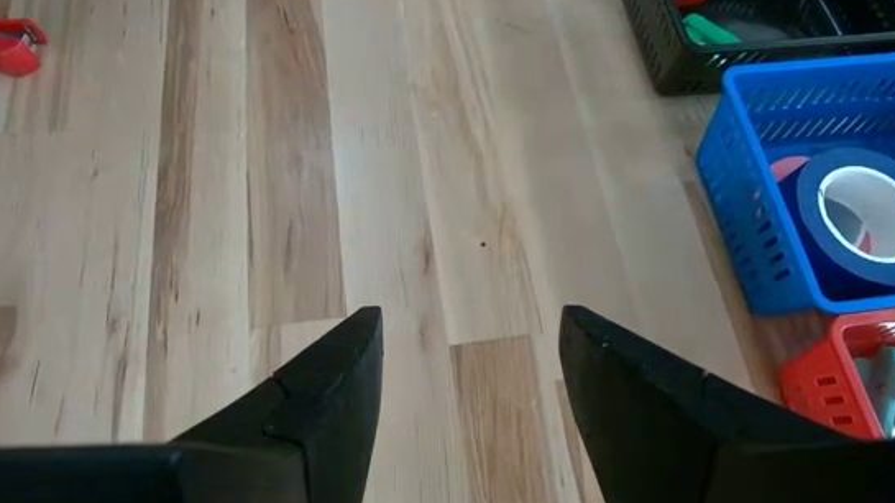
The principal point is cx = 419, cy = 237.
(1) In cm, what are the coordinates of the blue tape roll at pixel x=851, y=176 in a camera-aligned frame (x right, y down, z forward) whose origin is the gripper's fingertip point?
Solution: 16.9, -4.5, 11.4
